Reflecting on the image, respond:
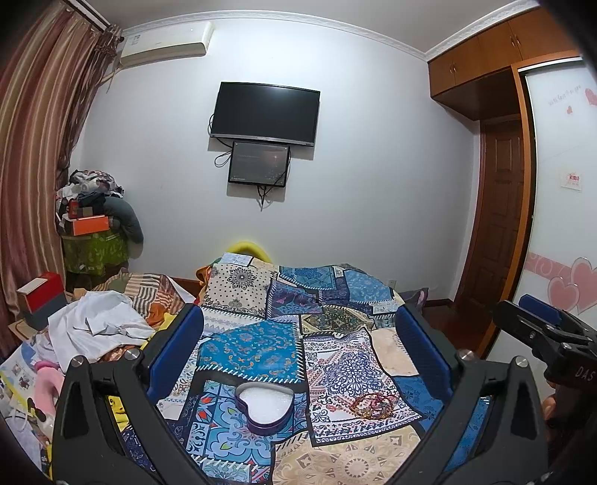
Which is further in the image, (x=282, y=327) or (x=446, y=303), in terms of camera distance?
(x=446, y=303)

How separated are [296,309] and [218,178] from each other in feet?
3.730

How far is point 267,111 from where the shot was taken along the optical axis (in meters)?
1.395

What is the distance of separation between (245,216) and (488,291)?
215.9 centimetres

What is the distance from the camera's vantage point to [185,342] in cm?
8.7

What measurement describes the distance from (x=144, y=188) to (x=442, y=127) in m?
2.614

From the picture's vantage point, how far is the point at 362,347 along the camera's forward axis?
1.461 feet

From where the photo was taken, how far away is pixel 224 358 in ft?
1.319

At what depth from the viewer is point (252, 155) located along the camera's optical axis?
1.445 meters

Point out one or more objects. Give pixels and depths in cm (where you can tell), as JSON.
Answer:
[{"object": "cluttered stand", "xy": [93, 239]}, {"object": "TV", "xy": [265, 112], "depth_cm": 139.5}, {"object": "patchwork bedspread", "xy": [261, 347], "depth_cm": 46.6}, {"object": "red box", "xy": [39, 295]}, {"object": "purple heart-shaped box", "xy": [264, 407], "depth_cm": 29.4}, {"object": "wooden door", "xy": [496, 209]}]

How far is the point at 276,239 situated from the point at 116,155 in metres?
1.536

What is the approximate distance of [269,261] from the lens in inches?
66.07

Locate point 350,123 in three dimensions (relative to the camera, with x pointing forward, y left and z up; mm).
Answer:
(1551, -385, 890)

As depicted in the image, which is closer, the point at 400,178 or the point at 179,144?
the point at 179,144

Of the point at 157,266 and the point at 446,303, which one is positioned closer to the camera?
the point at 157,266

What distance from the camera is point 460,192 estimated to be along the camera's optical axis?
1.804m

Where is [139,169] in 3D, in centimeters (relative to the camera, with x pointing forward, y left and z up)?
(139.6, 123.8, 55.3)

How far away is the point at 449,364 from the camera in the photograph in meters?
0.061
